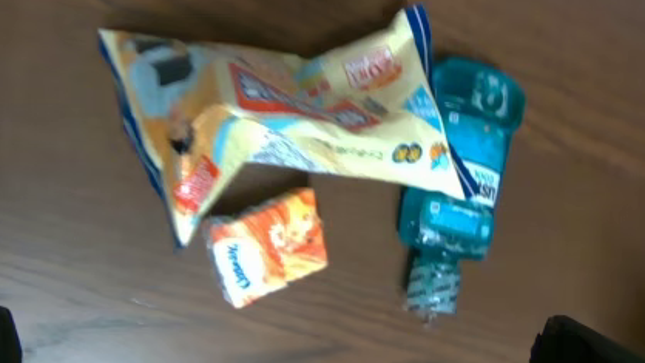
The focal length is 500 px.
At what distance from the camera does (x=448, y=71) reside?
1.152ft

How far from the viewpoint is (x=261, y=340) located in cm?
33.2

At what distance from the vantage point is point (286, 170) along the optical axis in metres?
0.34

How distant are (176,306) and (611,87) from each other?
398mm

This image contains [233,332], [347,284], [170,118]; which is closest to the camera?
[170,118]

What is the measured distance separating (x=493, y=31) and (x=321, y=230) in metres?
0.22

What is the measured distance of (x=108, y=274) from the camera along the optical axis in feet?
0.97

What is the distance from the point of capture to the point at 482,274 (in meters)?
0.39

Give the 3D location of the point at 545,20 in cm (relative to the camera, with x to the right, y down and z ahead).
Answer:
(18.2, -13.2, 41.9)

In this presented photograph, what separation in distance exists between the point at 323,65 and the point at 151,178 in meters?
0.13

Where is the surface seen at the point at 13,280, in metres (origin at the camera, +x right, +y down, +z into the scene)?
(-0.179, 0.057, 0.278)

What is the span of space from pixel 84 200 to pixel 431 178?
0.678ft

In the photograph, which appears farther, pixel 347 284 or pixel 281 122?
pixel 347 284

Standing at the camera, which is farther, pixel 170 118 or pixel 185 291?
pixel 185 291

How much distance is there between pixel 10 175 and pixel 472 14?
1.127ft

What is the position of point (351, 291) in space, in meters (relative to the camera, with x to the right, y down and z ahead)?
(0.019, 0.076, 0.355)

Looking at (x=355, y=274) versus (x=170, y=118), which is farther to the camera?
(x=355, y=274)

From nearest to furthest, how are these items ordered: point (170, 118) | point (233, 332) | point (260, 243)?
point (170, 118) → point (260, 243) → point (233, 332)

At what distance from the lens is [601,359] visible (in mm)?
80

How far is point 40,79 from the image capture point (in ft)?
0.93

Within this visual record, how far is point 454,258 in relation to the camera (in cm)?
35.4

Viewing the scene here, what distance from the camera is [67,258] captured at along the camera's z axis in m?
0.29

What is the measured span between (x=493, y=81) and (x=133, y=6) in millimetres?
245
